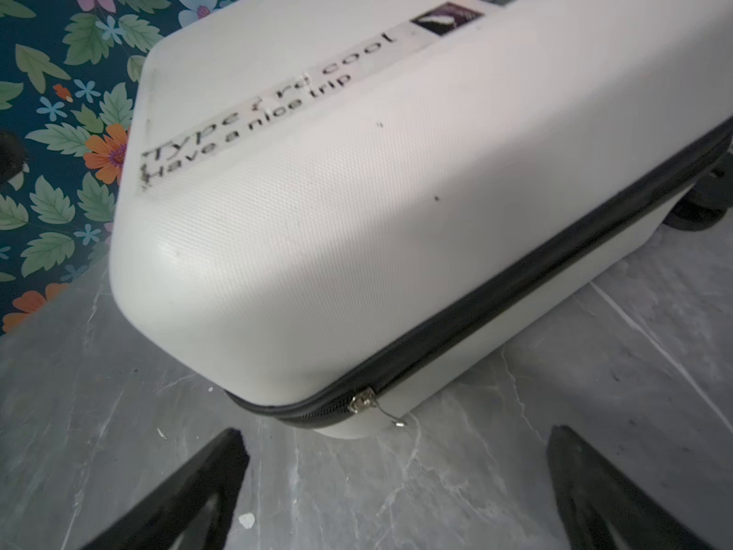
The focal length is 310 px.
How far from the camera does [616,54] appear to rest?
0.106 m

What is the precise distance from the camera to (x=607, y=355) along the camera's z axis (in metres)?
0.223

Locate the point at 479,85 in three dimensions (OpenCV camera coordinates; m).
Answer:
(0.041, -0.064, 0.106)

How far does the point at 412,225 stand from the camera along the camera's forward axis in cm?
10.6

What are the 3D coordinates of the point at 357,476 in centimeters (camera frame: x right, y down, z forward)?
(-0.6, 14.1, 23.5)

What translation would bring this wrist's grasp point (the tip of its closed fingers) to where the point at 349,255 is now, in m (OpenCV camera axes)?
(-0.013, -0.054, 0.009)

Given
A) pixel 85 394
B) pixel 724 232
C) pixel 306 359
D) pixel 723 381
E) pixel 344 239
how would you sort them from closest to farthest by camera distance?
pixel 344 239 → pixel 306 359 → pixel 723 381 → pixel 724 232 → pixel 85 394

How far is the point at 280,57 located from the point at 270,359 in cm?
14.0

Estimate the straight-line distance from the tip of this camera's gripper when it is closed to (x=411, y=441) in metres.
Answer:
0.159

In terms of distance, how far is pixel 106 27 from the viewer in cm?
49.6

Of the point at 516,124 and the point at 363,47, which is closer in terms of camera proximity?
the point at 516,124

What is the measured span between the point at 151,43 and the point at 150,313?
2.088ft

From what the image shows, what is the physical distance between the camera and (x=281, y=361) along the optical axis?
126 millimetres

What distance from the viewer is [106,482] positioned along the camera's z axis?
0.299 metres

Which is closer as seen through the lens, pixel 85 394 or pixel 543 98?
pixel 543 98

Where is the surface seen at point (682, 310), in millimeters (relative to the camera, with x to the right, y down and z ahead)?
(251, 26, 222)

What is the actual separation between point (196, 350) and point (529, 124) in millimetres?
141

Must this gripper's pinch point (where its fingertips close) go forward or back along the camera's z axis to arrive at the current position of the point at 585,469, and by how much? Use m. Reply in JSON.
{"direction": "back", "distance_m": 0.021}

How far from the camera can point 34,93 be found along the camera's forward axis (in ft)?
1.561

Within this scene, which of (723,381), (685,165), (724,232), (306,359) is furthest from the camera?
(724,232)

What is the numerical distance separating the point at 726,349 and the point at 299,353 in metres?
0.296

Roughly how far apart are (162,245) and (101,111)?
1.987ft

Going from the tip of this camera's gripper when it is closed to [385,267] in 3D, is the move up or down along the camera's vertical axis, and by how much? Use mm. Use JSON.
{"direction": "up", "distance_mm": 50}

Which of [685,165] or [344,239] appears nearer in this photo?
[344,239]

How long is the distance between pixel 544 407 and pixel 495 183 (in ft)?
0.606

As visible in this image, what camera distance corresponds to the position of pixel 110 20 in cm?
49.5

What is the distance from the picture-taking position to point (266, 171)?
10.6cm
